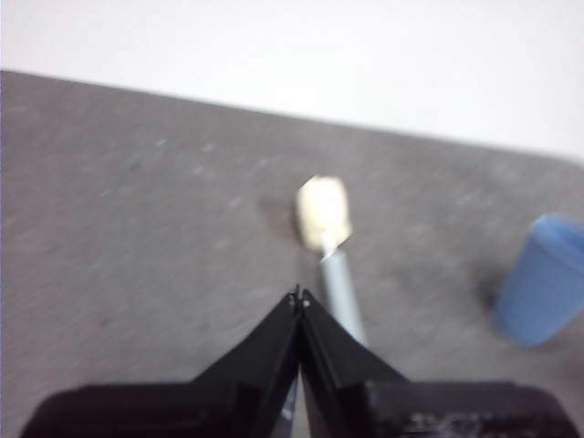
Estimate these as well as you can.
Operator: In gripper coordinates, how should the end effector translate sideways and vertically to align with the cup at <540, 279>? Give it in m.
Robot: 0.225 meters to the right, 0.116 meters down
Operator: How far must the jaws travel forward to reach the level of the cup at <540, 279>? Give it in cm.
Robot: about 22.8 centimeters
